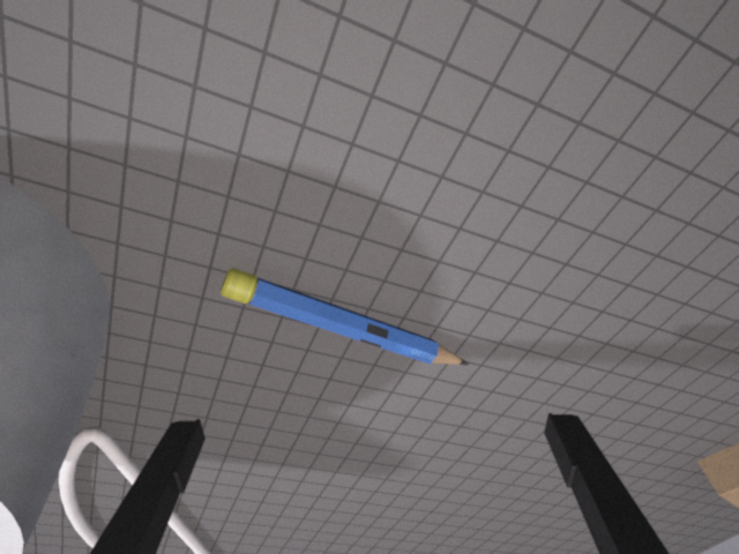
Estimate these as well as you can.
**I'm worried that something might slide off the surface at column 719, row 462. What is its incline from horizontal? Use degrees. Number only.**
90

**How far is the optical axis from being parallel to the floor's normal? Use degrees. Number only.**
40

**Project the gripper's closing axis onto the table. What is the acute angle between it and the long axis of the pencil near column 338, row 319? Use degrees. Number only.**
30

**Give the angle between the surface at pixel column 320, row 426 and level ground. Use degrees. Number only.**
0

